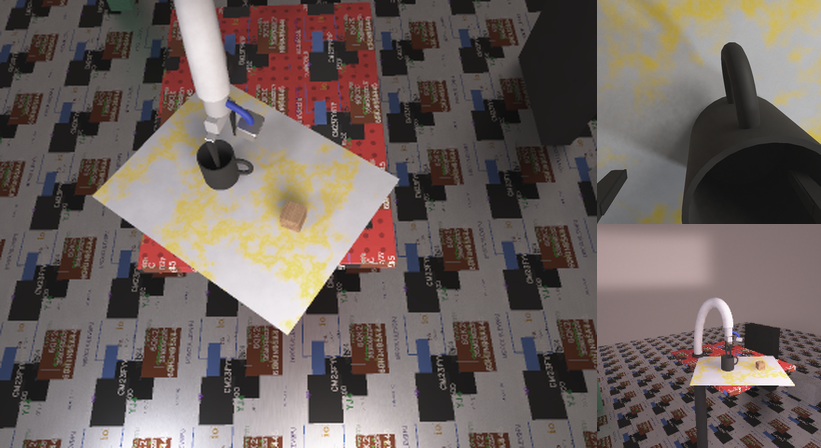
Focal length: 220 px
How far away does the mug at column 756, row 168 sit from the point where this was shot, in centimetres? Leave out the unit. -> 17.5
Of the spot at pixel column 728, row 216 and the spot at pixel column 688, row 124, which has the smaller depth? -> spot at pixel column 728, row 216
how far is it the spot at pixel column 738, row 37 to the mug at column 756, row 168
(in centimetres) Leave out the unit. -> 10.0
depth of the spot at pixel column 748, row 13
(in centimetres) Leave out the unit. -> 14.6
Please report the distance between the lens and the spot at pixel column 706, row 38. (in centimetres) Leave out the unit. -> 15.0
